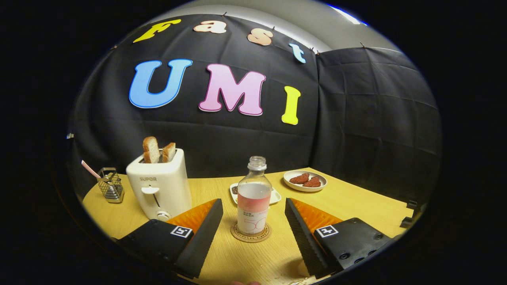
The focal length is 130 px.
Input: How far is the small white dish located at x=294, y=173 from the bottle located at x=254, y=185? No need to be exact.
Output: 45 centimetres
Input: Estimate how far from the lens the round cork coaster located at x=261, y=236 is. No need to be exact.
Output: 20 centimetres
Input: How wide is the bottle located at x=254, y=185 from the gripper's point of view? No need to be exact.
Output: 5 centimetres
